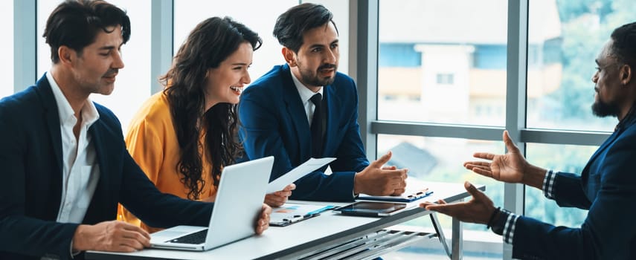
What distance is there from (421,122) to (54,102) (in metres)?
3.22

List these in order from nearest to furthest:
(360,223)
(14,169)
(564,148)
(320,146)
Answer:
1. (14,169)
2. (360,223)
3. (320,146)
4. (564,148)

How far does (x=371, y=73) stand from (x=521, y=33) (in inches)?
39.9

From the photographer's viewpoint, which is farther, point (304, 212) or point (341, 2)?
point (341, 2)

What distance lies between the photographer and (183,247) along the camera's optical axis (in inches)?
91.0

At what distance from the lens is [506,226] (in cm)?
257

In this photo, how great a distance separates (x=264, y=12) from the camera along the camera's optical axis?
554 centimetres

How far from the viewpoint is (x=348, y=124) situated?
375 cm

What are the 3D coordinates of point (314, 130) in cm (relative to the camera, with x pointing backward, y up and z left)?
(-354, 0, 2)

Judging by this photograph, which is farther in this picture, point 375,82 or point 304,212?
point 375,82

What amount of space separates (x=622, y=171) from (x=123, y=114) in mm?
3857

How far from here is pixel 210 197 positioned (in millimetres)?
3102

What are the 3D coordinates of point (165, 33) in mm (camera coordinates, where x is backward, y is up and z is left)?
(-5227, 609, 956)

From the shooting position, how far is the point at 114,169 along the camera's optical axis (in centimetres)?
265

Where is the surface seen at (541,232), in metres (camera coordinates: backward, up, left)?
(-2.55, -0.32, -0.68)

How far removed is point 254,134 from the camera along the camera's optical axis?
10.9ft

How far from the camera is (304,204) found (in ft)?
10.4

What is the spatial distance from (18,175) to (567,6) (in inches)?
136

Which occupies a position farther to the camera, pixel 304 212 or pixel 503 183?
pixel 503 183

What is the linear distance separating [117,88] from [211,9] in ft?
2.70

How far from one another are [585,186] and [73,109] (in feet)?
5.63

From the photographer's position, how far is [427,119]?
535 centimetres

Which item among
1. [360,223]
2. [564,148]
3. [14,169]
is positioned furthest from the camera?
[564,148]
